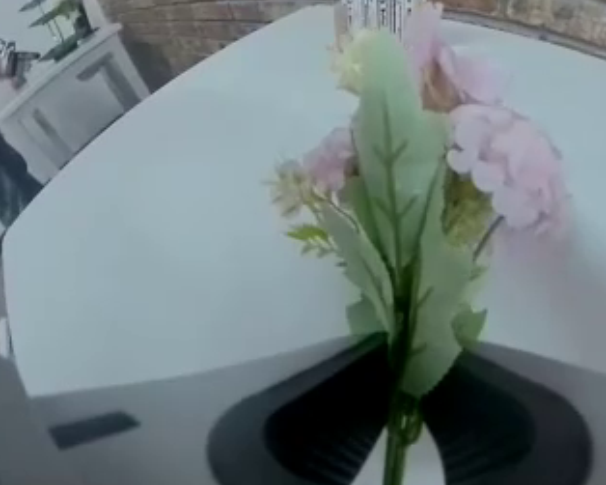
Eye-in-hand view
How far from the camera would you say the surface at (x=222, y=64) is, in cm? 36.6 centimetres
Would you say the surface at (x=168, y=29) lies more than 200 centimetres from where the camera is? No
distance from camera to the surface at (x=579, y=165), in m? 0.138 metres
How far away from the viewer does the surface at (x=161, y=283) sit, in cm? 20.5 centimetres
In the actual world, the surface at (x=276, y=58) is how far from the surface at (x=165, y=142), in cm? 16.4 centimetres
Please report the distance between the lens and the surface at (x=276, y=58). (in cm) 33.2 centimetres
